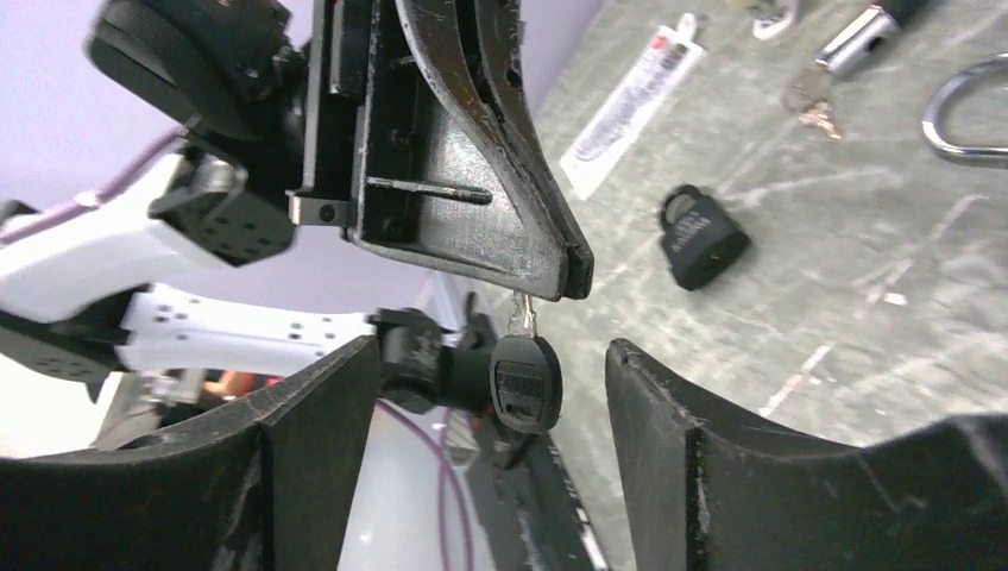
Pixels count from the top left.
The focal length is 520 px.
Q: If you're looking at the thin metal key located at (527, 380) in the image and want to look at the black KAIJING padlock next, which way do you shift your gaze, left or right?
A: right
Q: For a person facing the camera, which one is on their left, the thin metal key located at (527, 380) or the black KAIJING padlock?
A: the black KAIJING padlock
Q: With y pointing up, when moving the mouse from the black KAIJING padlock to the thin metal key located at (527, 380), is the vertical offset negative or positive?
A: negative
